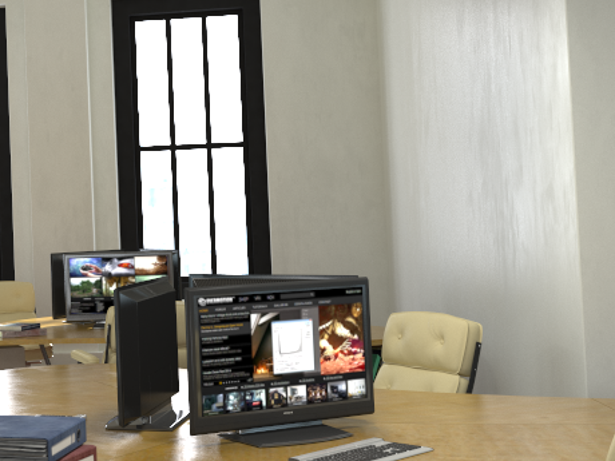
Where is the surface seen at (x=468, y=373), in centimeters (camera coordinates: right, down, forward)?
(73, 68, 608)

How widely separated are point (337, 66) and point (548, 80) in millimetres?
6634

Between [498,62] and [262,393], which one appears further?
[498,62]

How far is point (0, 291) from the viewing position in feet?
33.3

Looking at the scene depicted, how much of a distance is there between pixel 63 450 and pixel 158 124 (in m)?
17.2

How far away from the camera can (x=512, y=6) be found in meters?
6.93

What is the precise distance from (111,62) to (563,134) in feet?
24.4

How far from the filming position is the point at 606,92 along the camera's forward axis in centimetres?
595

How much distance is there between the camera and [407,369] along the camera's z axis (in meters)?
6.34

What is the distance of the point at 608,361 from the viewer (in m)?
5.96

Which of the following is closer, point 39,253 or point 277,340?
point 277,340

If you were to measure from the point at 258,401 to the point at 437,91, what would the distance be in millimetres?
5459

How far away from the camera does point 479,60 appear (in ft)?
25.8

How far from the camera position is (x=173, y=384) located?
490 cm

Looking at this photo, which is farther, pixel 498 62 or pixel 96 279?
pixel 96 279

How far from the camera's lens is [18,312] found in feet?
33.5

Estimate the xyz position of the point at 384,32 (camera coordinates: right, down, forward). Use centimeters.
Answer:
(73, -196, 1224)

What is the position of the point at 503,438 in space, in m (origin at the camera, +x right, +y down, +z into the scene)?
(0.64, 0.71, 4.42)

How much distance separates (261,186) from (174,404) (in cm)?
791

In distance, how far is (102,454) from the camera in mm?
4035

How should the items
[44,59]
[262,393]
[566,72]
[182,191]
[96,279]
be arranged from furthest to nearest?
[182,191] → [44,59] → [96,279] → [566,72] → [262,393]

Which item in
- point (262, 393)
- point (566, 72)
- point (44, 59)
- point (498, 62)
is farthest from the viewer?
point (44, 59)

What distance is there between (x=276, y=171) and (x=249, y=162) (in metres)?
0.38
